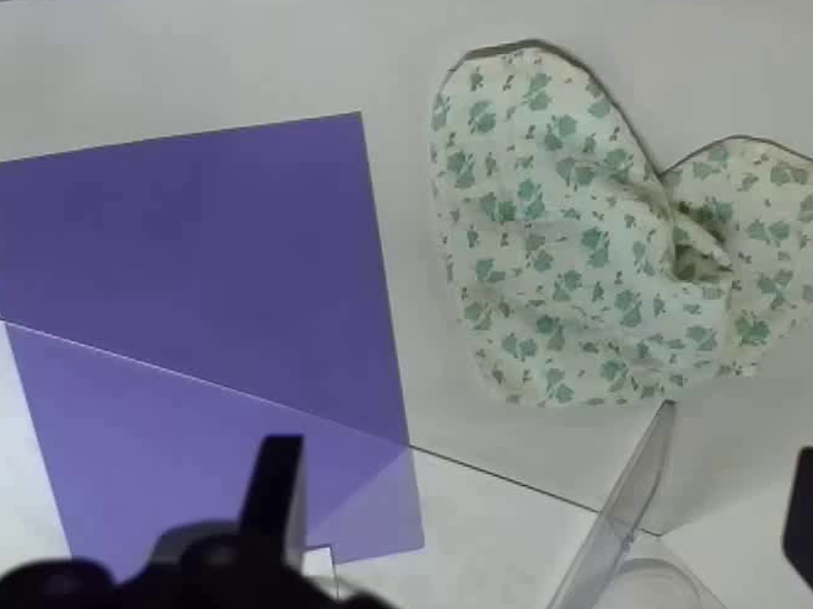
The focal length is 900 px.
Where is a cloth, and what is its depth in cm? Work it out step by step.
Location: (631, 274)
Endpoints: (432, 184), (787, 333)
Size in pixels = √((787 − 432)² + (333 − 184)²) = 385 px
True size ≈ 27.8 cm
Distance from the camera = focal length × true size ÷ size in pixels = 900 × 27.8 ÷ 385 = 65.0 cm
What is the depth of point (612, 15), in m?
0.58
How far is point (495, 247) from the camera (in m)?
0.61
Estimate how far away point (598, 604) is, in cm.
71.5
